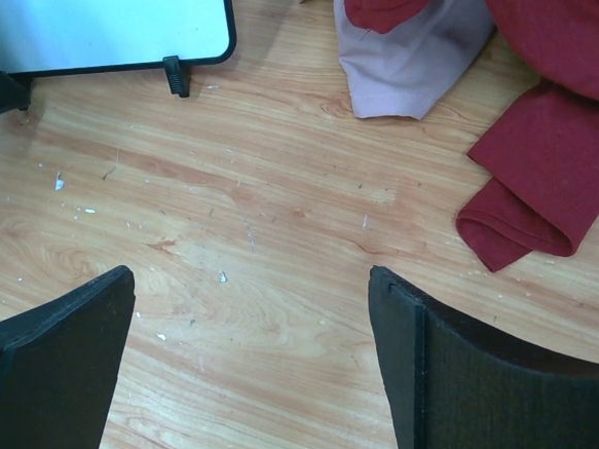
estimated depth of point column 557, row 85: 32.5cm
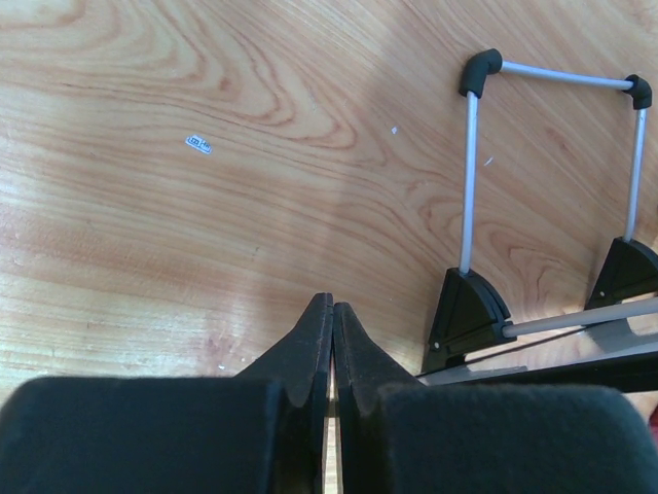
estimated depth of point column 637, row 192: 30.6cm
